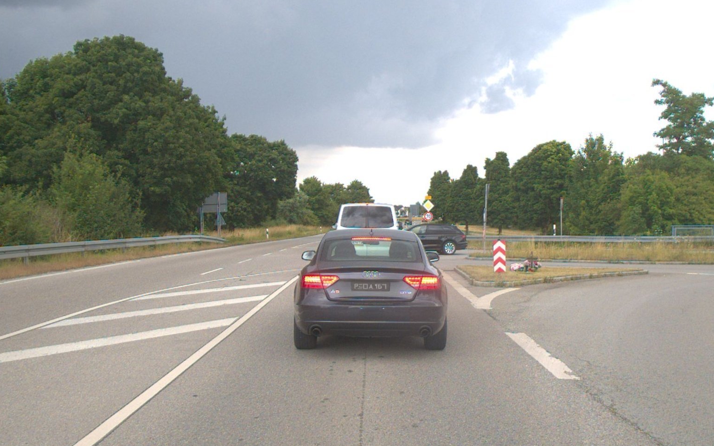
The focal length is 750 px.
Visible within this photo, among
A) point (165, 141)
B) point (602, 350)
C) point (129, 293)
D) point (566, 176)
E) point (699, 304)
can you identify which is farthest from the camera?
point (566, 176)

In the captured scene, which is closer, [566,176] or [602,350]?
[602,350]

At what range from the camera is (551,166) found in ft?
228

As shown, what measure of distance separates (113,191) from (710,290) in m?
26.3

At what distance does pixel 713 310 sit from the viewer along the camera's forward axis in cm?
1315

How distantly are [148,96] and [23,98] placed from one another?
9824 millimetres

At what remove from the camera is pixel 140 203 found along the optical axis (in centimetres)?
3768

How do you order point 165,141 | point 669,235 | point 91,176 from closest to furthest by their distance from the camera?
point 91,176
point 669,235
point 165,141

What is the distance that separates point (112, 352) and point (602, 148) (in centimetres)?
5924

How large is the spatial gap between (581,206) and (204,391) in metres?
59.3

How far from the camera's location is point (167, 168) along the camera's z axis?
42.3 metres

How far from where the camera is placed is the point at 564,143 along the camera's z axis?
7170 centimetres

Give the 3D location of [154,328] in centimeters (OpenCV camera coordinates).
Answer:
(-284, 142, 1065)

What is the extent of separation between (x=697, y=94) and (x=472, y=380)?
4723cm

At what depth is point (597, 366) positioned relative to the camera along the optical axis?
7909 mm

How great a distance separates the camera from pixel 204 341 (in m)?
9.56

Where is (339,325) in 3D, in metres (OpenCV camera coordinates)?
(-0.19, 1.05, 8.03)

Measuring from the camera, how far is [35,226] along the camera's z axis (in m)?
26.0

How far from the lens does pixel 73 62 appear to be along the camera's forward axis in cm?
4997

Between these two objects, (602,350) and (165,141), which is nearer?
(602,350)

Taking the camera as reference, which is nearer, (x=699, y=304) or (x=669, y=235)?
(x=699, y=304)

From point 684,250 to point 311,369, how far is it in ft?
93.2

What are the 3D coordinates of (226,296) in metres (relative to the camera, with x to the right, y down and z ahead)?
(-2.59, 1.39, 15.09)
